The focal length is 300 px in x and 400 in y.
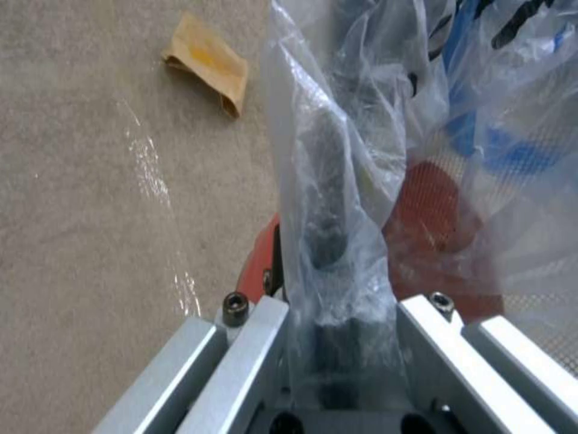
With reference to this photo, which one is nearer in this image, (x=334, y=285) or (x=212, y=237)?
(x=334, y=285)

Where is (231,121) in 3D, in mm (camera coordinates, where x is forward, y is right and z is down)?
(619, -120, -149)

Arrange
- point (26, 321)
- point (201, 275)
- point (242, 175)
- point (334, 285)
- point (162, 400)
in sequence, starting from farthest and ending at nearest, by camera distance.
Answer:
point (242, 175) → point (201, 275) → point (26, 321) → point (334, 285) → point (162, 400)

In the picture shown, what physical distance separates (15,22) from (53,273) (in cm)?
33.4

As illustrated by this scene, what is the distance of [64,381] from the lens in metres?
0.359

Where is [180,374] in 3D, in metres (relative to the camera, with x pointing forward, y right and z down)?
(0.069, -0.026, 0.028)

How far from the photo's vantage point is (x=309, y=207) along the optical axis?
0.296 ft

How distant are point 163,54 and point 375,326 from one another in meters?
0.626

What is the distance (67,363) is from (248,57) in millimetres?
576

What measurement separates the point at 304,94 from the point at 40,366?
0.436 meters

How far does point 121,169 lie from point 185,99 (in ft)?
0.549

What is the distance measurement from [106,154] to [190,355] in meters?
0.493

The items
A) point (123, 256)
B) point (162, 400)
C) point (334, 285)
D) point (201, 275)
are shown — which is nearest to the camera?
point (162, 400)

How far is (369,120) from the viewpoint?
0.337 feet

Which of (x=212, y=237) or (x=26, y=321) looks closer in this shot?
(x=26, y=321)

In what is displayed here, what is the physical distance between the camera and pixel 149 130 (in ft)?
1.719

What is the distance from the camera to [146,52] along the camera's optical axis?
22.67 inches

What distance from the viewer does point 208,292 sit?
0.481m

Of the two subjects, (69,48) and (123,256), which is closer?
(123,256)

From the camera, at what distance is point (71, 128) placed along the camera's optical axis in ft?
1.513

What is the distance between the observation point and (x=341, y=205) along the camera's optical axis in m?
0.090

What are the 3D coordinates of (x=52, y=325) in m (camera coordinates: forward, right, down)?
(0.370, -0.300, 0.104)

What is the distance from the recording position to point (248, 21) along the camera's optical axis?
75.7 centimetres
